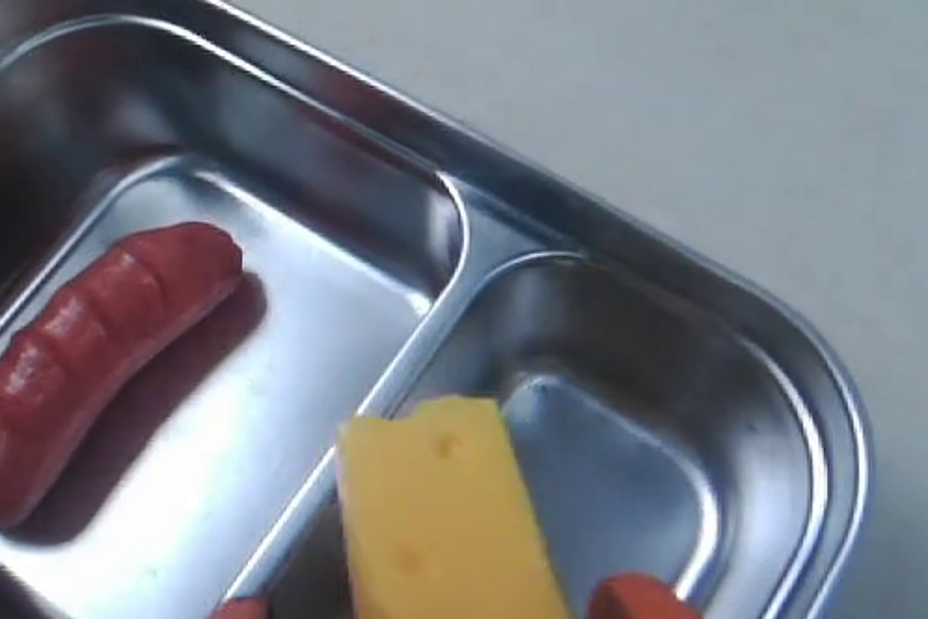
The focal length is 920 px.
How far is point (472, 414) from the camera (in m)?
0.14
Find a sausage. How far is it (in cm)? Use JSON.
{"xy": [161, 280], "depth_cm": 22.7}
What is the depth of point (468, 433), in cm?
14.4
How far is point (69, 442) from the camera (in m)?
0.22
